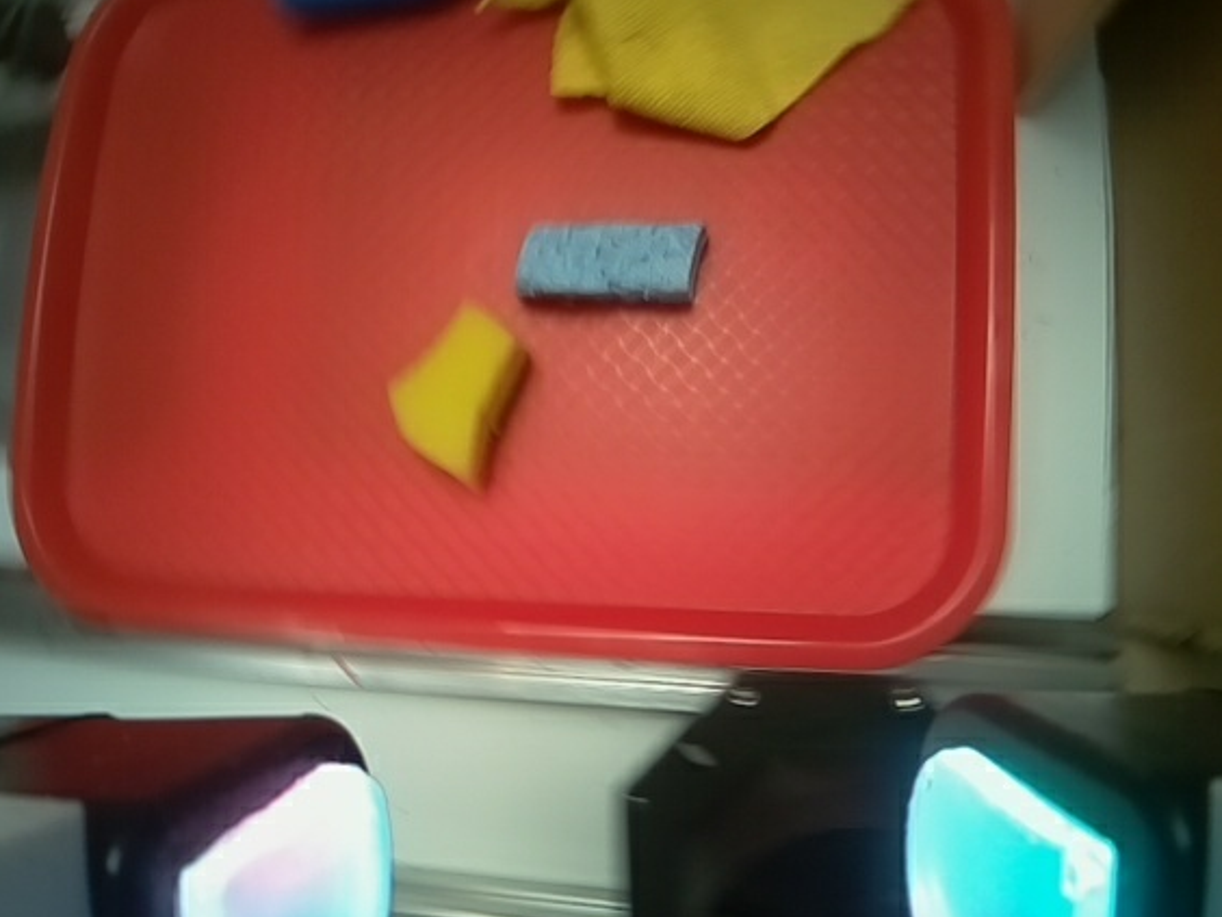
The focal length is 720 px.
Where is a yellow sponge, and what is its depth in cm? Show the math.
Location: (464, 393)
Endpoints: (420, 455), (519, 343)
Size in pixels = √((519 - 420)² + (455 - 343)²) = 149 px
True size ≈ 5.8 cm
Distance from the camera = focal length · true size / size in pixels = 720 · 5.8 / 149 = 28.0 cm
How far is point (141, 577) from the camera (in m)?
0.30
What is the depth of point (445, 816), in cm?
28.0
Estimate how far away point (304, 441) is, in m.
0.30
